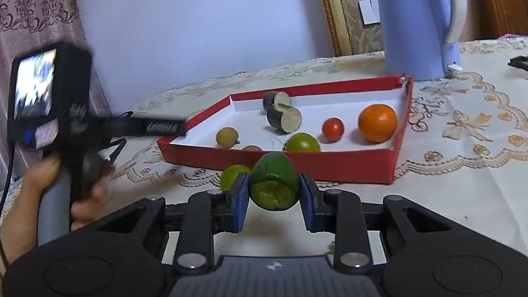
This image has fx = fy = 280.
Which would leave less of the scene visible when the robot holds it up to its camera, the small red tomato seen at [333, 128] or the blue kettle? The blue kettle
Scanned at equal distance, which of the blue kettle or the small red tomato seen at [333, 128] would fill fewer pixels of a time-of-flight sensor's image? The small red tomato
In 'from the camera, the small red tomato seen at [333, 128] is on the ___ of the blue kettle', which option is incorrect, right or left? Right
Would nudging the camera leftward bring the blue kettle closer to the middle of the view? No
